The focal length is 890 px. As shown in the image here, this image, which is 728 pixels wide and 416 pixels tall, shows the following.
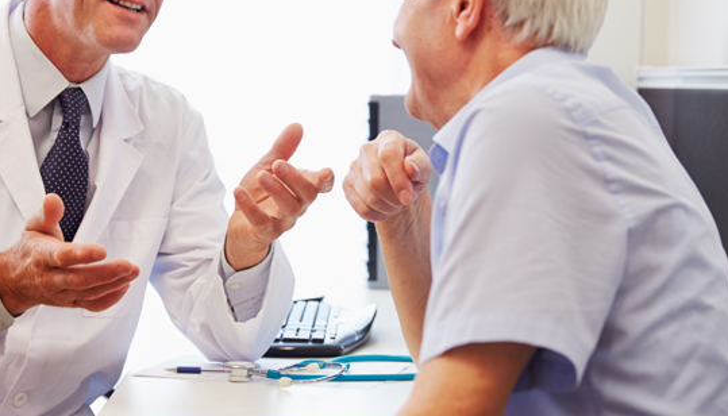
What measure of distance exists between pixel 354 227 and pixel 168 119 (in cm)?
126

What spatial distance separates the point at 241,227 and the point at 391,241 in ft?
0.84

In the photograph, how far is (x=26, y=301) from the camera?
1.09m

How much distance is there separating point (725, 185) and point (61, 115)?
3.79 feet

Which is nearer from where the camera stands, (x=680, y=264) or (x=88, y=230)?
(x=680, y=264)

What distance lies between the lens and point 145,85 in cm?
155

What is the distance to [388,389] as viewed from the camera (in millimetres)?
1207

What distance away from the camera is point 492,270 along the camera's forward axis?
658mm

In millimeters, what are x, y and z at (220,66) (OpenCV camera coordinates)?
(-432, -425, 2638)

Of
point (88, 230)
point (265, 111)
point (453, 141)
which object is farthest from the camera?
point (265, 111)

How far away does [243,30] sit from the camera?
2636 millimetres

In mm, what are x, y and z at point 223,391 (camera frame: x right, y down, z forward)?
(-184, 238, 1160)

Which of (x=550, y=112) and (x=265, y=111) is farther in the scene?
(x=265, y=111)

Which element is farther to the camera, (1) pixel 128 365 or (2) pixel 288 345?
(1) pixel 128 365

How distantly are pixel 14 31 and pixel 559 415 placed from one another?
1.09m

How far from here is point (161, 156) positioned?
1479mm

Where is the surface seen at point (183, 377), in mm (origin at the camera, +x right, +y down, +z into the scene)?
(-249, 233, 1217)

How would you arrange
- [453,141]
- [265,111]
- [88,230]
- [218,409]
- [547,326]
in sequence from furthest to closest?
[265,111] → [88,230] → [218,409] → [453,141] → [547,326]

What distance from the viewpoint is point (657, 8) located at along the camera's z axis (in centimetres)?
215

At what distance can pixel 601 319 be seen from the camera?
682mm

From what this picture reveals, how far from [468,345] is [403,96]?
1.50 metres

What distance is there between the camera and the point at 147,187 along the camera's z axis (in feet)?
4.76

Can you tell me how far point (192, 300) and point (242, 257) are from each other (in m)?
0.14
